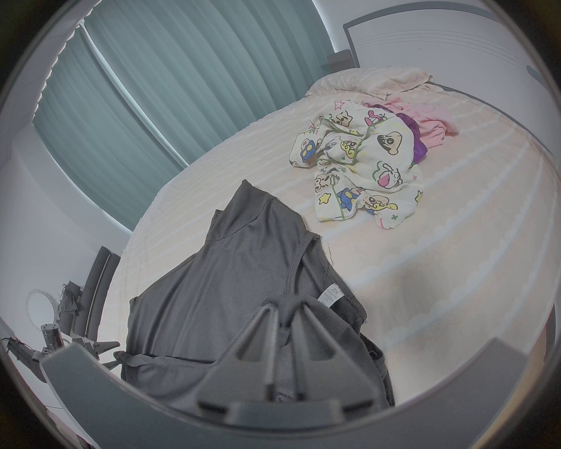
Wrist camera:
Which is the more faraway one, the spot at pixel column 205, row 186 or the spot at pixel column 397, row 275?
The spot at pixel column 205, row 186
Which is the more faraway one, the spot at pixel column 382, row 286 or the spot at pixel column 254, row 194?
The spot at pixel column 254, row 194
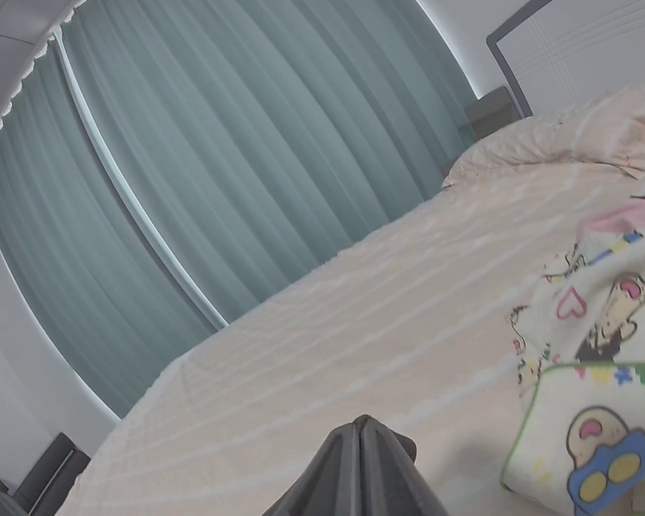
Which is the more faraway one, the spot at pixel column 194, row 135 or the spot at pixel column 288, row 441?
The spot at pixel column 194, row 135
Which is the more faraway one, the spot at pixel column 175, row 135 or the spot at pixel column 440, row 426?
The spot at pixel column 175, row 135
